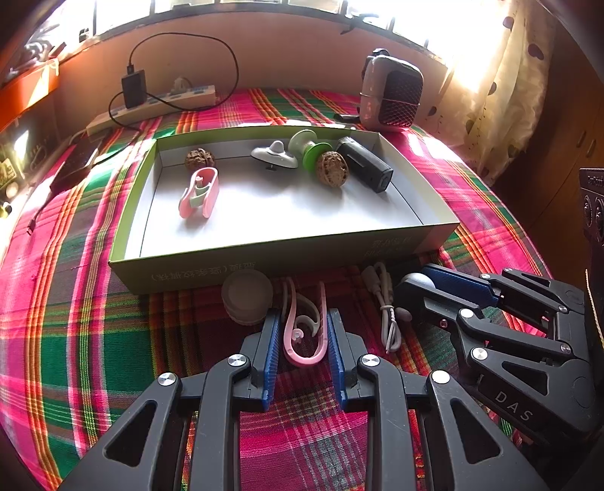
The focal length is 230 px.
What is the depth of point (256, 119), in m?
0.290
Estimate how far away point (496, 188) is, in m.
0.603
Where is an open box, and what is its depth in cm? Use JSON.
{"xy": [264, 261], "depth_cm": 12.5}
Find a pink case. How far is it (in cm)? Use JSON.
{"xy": [200, 193], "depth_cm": 16.3}
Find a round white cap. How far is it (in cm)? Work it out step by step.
Position in the image: (247, 297)
Opposite edges: (247, 268), (247, 325)
Span in pixels = 325 − 268 = 57 px
Physical span ≈ 3.0 cm
Depth = focal length × physical span / span in pixels = 230 × 3.0 / 57 = 12.1 cm
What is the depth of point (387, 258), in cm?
16.2
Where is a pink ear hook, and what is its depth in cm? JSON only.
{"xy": [297, 334], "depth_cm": 11.4}
